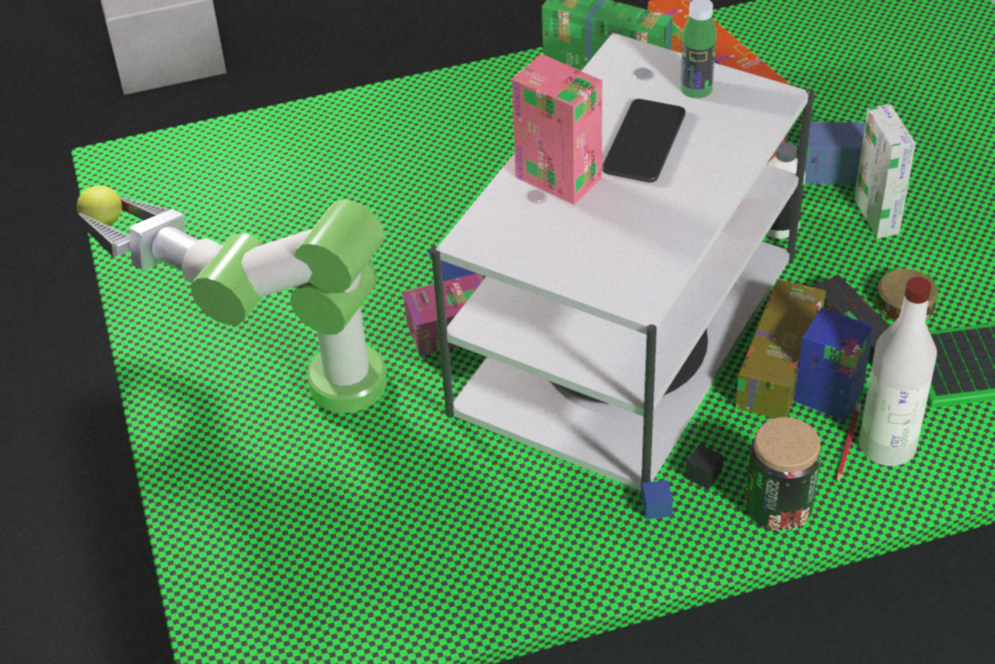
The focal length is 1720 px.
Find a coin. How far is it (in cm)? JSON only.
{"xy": [642, 73], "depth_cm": 237.1}
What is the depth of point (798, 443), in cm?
214.5
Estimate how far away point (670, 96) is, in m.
2.34
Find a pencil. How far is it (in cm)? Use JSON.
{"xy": [848, 442], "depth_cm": 230.6}
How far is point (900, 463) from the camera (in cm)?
228.2
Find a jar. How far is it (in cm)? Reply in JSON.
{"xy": [783, 473], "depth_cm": 213.4}
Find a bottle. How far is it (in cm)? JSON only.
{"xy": [899, 382], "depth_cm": 216.6}
